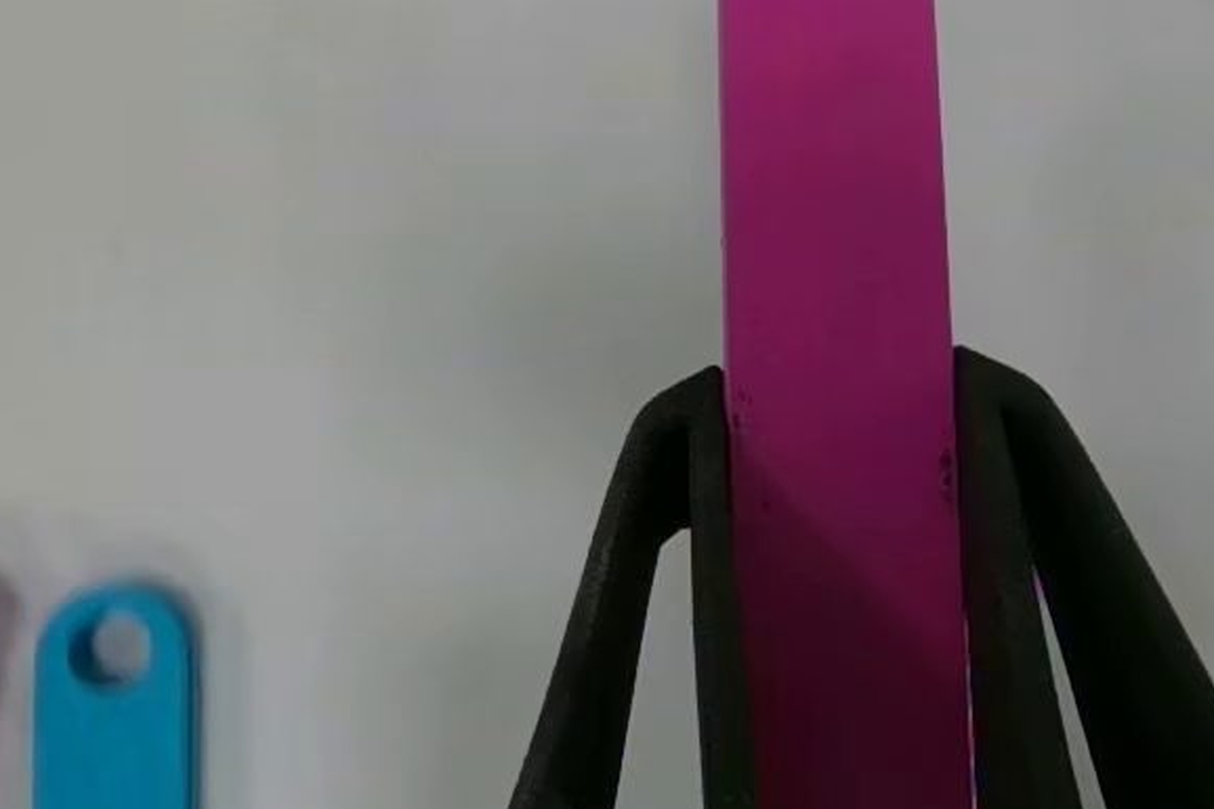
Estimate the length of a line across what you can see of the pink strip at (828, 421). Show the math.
Physical size ≈ 2.0 cm
Edges: (732, 426), (952, 415)
Apparent size = √((952 - 732)² + (426 - 415)²) = 220 px
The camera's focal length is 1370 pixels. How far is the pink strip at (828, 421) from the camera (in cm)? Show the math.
Distance from the camera = focal length × physical size / apparent size = 1370 × 2.0 / 220 = 12.5 cm
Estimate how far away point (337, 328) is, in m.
0.197
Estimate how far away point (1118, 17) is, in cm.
23.9
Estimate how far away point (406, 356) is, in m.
0.198
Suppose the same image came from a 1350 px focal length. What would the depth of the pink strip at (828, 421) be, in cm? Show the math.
Distance from the camera = focal length × physical size / apparent size = 1350 × 2.0 / 220 = 12.3 cm
